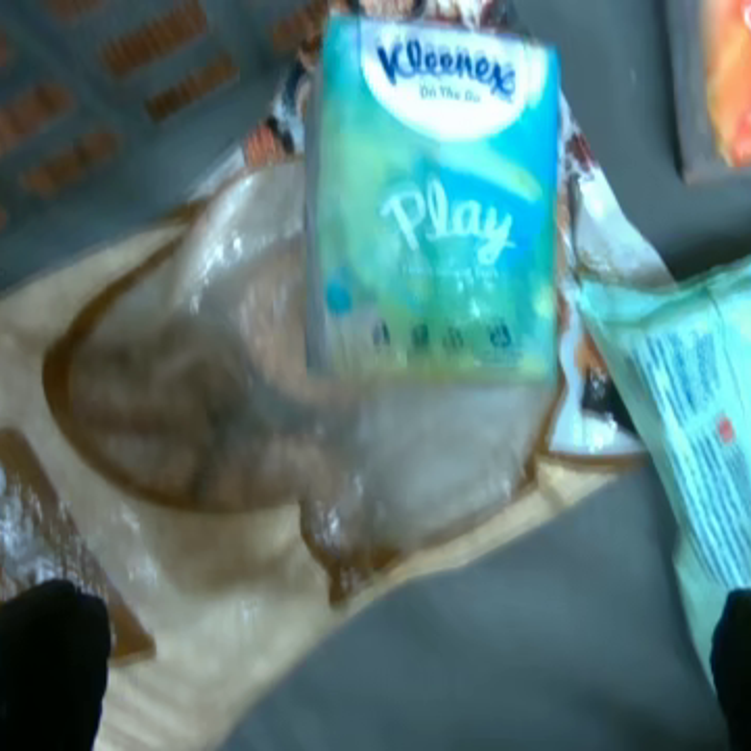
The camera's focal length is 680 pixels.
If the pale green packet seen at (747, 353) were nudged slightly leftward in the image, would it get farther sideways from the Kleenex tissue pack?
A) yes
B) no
B
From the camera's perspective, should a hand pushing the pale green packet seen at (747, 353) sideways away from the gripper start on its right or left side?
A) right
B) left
B
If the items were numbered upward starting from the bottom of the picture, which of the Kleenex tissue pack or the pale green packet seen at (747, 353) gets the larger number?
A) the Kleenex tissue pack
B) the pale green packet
A
